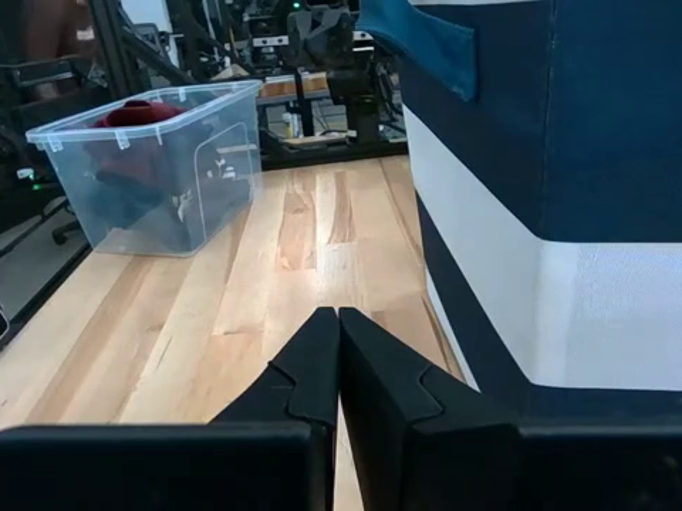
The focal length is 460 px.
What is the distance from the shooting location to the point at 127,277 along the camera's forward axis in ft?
1.567

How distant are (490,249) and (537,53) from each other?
0.093 meters

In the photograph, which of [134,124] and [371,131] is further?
[371,131]

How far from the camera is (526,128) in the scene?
13.5 centimetres

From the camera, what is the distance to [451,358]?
33.1 cm

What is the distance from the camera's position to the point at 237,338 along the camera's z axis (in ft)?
1.209

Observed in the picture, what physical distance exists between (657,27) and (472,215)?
111 millimetres

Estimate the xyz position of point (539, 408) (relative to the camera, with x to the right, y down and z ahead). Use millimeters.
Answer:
(76, 59, 184)

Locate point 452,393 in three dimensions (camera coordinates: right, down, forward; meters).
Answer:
(0.016, 0.020, 0.067)

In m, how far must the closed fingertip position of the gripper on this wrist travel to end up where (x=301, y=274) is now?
0.342

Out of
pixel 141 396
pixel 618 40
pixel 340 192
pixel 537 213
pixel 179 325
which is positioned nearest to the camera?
pixel 618 40

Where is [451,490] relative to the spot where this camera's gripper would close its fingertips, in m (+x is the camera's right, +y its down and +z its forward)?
(0.010, 0.005, -0.062)

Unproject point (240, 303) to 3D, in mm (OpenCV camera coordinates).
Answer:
(-92, 43, 415)

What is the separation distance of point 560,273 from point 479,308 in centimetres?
9.1

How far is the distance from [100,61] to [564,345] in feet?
2.372

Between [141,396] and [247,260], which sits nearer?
[141,396]

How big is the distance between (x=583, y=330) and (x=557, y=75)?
0.085m

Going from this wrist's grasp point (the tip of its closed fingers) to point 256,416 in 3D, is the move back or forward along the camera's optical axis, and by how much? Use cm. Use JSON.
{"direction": "back", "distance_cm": 5.1}

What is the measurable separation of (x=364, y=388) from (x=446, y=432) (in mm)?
32

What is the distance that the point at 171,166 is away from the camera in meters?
0.457

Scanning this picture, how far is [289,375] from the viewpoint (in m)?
0.071

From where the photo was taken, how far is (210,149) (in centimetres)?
52.0

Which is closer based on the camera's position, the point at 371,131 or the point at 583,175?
the point at 583,175

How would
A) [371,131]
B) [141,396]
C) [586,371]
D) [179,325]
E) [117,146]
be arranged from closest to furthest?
1. [586,371]
2. [141,396]
3. [179,325]
4. [117,146]
5. [371,131]

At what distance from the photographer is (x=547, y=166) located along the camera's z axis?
0.131 metres

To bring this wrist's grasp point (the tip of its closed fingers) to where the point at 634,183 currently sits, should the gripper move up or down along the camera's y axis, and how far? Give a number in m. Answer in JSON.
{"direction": "up", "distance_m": 0.038}

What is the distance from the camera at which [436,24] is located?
175mm
